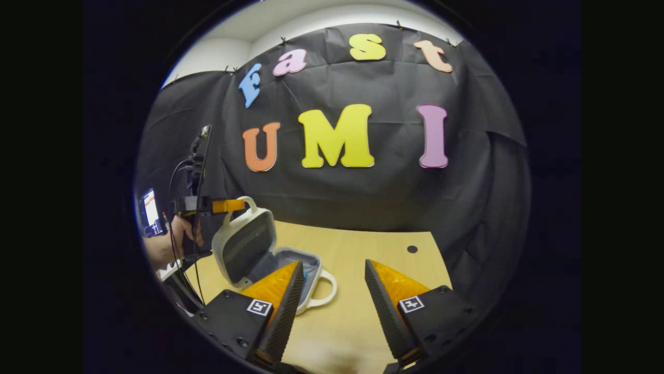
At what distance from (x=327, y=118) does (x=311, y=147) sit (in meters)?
0.191

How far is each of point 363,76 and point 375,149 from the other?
1.458 ft

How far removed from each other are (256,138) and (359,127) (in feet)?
2.140

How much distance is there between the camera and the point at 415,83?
0.544 metres

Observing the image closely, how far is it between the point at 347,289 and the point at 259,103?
1222 millimetres

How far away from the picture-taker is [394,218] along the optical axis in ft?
2.789

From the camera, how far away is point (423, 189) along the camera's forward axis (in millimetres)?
745

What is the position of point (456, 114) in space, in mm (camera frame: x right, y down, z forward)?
(593, -474, 540)

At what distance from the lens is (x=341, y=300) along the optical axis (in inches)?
18.83

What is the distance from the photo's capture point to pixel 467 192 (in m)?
0.669

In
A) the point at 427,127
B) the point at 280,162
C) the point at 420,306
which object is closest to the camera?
the point at 420,306

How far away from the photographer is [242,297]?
0.240 feet

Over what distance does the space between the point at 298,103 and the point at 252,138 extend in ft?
1.306

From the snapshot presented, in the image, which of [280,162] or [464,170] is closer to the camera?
[464,170]

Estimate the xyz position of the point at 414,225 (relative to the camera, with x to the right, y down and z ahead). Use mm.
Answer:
(439, 136, 828)

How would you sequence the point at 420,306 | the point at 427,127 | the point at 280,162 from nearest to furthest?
the point at 420,306 < the point at 427,127 < the point at 280,162

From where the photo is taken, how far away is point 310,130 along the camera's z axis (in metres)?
0.799

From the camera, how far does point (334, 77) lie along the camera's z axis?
2.127 feet

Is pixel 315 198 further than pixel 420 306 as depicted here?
Yes

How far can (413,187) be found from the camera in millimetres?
759

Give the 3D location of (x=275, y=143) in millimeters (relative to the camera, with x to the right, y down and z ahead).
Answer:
(-329, -395, 904)

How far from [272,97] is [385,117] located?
26.73 inches

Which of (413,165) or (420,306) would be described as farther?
(413,165)
